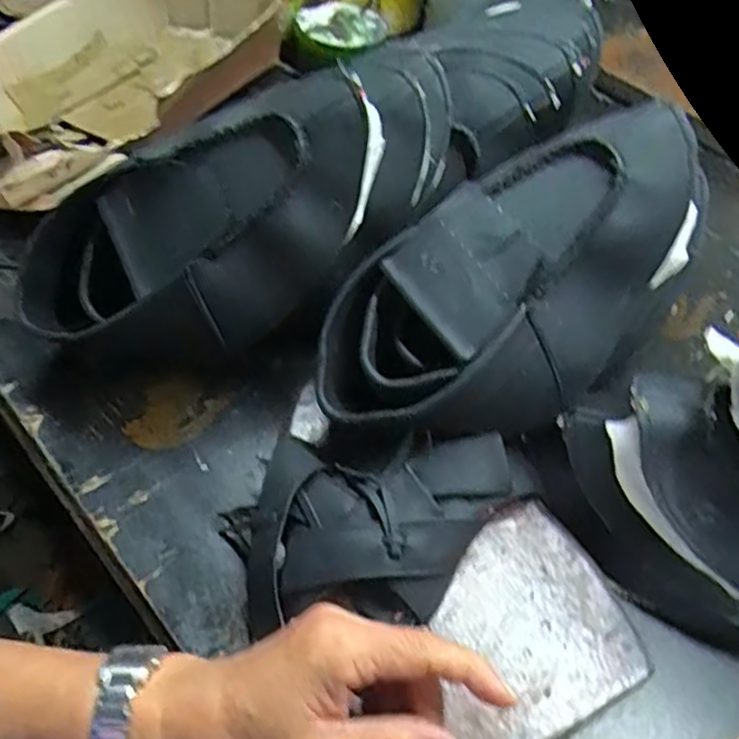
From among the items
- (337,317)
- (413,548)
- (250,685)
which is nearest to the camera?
(250,685)

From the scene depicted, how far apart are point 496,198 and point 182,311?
0.212m

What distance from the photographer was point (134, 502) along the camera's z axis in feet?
1.453

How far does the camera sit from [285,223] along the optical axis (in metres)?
0.440

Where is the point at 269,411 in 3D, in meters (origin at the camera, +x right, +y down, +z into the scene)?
(-0.070, 0.029, 0.490)

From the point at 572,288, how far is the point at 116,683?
1.029 feet

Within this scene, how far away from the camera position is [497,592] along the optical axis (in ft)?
1.339

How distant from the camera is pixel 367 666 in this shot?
0.955 feet

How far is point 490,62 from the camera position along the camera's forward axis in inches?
18.41

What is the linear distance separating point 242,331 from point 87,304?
112mm

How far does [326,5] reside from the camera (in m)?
0.731

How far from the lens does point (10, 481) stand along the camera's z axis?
123.6cm

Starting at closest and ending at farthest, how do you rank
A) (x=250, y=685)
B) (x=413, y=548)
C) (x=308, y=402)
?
(x=250, y=685) → (x=413, y=548) → (x=308, y=402)

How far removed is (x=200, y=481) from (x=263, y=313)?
11.9cm

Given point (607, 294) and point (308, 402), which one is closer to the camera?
point (607, 294)

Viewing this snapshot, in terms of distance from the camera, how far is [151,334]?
468 mm

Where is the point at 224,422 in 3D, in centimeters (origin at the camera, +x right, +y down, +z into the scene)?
(-10.2, 3.7, 48.9)

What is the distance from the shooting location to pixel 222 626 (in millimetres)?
405

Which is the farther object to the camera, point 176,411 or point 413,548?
point 176,411

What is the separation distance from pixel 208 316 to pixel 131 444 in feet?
0.337

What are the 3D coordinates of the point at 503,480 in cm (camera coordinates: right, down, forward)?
(8.2, 6.8, 42.4)

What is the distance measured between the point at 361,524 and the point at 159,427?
17.8cm

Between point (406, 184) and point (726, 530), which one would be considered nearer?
point (726, 530)
